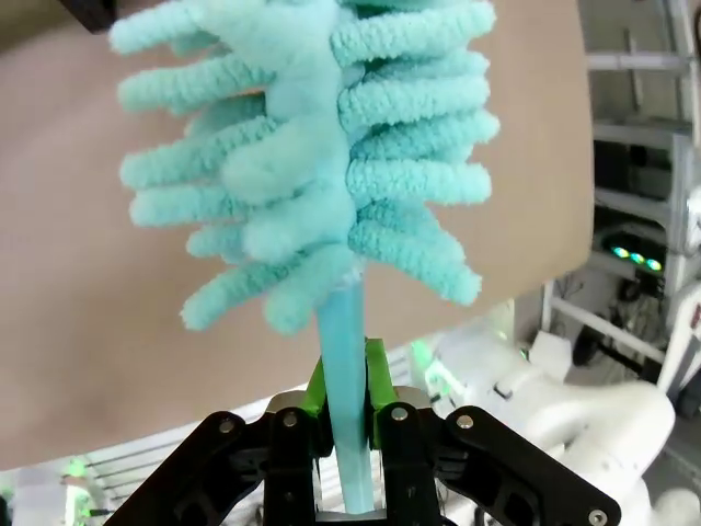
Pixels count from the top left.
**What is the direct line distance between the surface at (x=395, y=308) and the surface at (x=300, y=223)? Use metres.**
~0.381 m

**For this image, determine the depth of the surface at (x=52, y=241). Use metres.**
~0.284 m

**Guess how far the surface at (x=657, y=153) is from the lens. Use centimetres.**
~154.2 cm

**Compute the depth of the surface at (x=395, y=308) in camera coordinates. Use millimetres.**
~452 mm

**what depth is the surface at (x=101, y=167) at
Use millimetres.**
~286 mm

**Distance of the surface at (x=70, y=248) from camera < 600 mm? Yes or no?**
yes

